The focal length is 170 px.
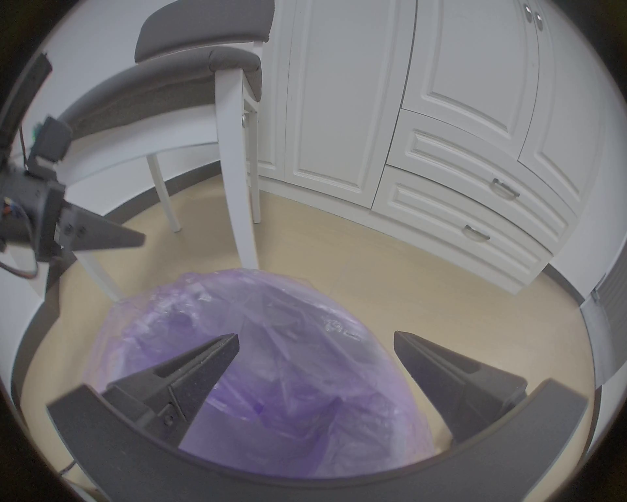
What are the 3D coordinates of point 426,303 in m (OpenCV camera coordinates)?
(0.337, 0.153, 0.432)

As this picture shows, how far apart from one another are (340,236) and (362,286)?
0.224 metres

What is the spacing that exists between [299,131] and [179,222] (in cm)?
61.0

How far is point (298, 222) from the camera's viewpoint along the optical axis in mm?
658

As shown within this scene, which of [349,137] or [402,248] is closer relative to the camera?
[349,137]

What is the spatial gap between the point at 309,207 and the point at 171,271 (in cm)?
59.4

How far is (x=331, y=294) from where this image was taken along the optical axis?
0.434 meters

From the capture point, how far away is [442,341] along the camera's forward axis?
343mm

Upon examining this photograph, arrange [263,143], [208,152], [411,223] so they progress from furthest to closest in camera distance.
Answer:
[208,152] → [263,143] → [411,223]

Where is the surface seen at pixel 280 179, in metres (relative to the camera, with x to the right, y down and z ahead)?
(-0.149, -0.328, 0.732)

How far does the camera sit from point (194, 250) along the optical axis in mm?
491

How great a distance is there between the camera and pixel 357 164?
544 millimetres

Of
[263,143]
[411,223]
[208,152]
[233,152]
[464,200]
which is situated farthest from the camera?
[208,152]

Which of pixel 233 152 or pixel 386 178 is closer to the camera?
pixel 233 152

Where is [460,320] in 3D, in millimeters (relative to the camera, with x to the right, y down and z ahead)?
(447, 209, 388)

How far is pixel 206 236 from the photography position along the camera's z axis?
54.5 centimetres

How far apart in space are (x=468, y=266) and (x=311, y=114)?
2.765 feet

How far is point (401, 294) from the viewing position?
0.452 metres

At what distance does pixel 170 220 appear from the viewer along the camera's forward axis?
0.503 metres

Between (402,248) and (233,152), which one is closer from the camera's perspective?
(233,152)

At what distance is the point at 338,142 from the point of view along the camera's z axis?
0.526m

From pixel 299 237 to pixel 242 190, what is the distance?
418 millimetres

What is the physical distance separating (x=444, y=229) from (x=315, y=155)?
1.812ft
